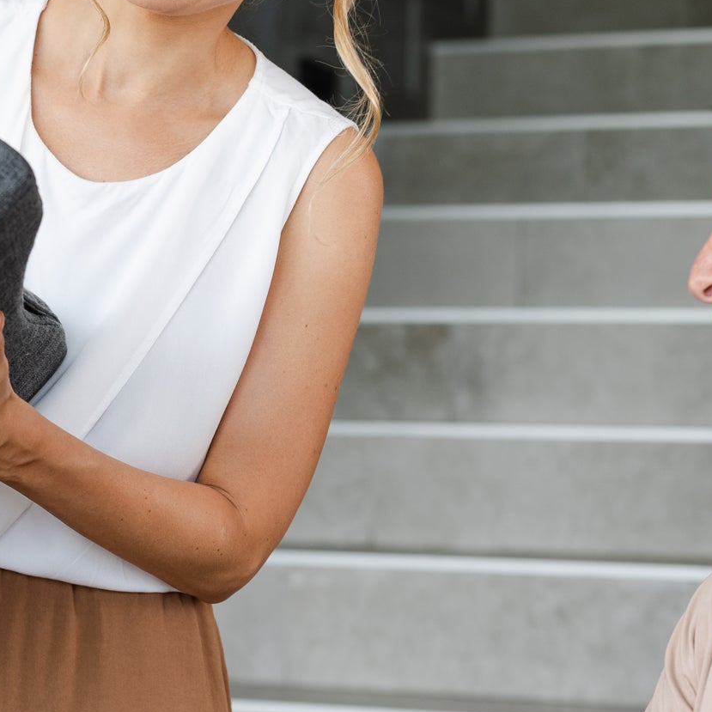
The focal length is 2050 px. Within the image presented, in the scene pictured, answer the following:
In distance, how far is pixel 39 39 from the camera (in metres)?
1.66

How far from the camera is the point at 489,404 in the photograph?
4041 mm

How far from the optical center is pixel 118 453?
5.15ft

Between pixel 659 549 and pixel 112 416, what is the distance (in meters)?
2.23

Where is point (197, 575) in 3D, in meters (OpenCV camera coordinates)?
(-0.12, 0.17, 1.55)

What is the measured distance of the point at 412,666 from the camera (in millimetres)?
3586

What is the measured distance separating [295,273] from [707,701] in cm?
52

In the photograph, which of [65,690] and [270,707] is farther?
[270,707]

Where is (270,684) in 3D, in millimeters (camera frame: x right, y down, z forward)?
(-155, 596, 3704)

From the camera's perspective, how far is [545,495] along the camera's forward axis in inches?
148

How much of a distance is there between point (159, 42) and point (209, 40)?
4cm

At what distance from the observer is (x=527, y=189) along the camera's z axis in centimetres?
462

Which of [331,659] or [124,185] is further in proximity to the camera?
[331,659]

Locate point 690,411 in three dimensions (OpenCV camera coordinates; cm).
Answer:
(64, 11, 391)

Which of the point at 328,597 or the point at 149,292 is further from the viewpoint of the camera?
the point at 328,597

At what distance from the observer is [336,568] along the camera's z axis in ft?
11.9

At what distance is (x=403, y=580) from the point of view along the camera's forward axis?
3.59m

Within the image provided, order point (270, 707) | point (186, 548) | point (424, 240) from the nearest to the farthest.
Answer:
point (186, 548) → point (270, 707) → point (424, 240)

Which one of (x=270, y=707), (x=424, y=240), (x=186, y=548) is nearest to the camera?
(x=186, y=548)

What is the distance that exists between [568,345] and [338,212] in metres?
2.37

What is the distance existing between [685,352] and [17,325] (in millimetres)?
2634

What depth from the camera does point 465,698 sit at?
3533 mm

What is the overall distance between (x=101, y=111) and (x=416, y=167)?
3.14m
